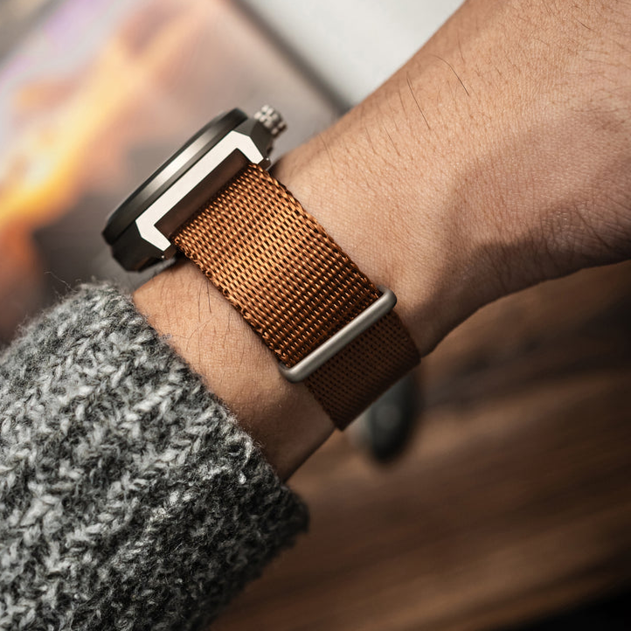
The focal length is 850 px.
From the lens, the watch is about 169 millimetres away.
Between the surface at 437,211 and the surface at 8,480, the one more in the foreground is the surface at 8,480.
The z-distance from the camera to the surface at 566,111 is 177 millimetres.
